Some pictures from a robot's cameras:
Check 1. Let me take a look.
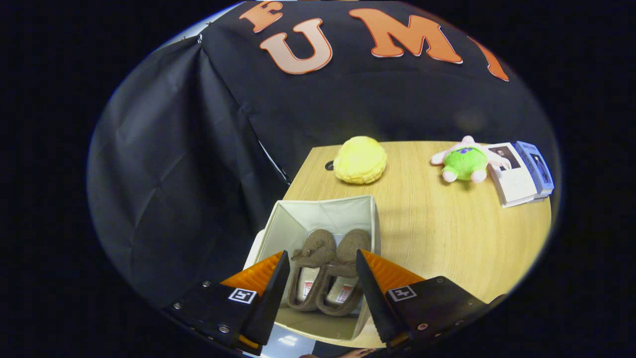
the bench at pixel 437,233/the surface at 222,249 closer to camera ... bench at pixel 437,233
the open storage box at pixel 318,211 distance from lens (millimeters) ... 295
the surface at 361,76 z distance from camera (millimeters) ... 459
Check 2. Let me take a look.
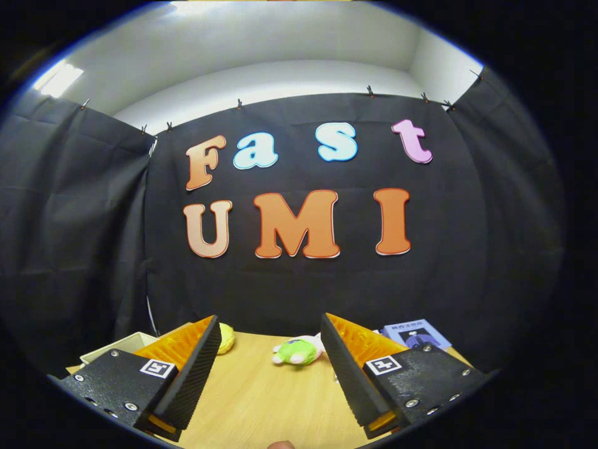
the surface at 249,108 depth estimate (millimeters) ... 1013
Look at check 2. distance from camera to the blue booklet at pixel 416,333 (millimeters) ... 481
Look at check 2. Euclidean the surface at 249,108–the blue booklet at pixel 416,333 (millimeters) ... 1458
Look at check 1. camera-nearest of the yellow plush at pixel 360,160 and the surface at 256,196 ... yellow plush at pixel 360,160
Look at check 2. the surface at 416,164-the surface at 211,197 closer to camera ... surface at 416,164
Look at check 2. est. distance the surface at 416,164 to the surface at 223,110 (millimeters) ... 1167
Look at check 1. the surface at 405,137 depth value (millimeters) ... 598
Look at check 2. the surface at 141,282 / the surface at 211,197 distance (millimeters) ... 705
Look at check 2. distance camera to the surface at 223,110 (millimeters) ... 1053
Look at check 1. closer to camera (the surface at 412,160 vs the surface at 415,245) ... surface at 415,245
